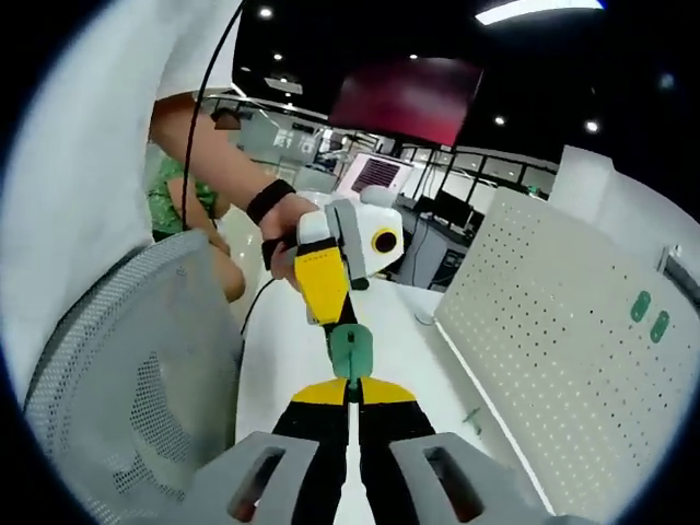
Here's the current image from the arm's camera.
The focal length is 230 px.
Depth check: which is nearer the camera, the spot at pixel x=310, y=130 or the spot at pixel x=202, y=205? Answer: the spot at pixel x=202, y=205
Need the farther of the spot at pixel x=236, y=243 and the spot at pixel x=330, y=153 from the camera. Answer: the spot at pixel x=330, y=153
What's the z-distance of the spot at pixel x=161, y=296 from the camera? Report lengths in centimeters. Roughly is fine. Write numbers in words. Answer: sixteen centimetres
Hey, which is nearer the camera, the spot at pixel x=326, y=319 or the spot at pixel x=195, y=365? Answer: the spot at pixel x=326, y=319
What is the distance between the spot at pixel x=330, y=153 and the spot at pixel x=202, y=205, measured point to point? Report lengths in centimeters. Roughly is fine. Write numbers in words. Answer: four hundred thirty-three centimetres
The spot at pixel x=310, y=130 and the spot at pixel x=326, y=319: distance? Report lengths in centimeters. Roughly is fine. Write numbers in words. Answer: five hundred seventy-nine centimetres
